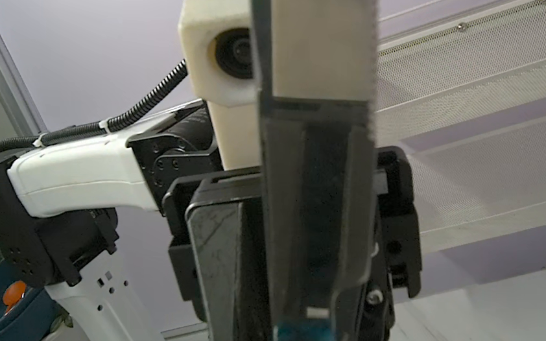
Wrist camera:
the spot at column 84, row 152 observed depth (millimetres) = 362
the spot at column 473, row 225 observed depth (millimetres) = 557
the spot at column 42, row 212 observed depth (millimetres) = 422
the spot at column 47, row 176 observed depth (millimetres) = 398
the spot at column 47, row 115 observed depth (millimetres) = 774
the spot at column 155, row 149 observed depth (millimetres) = 295
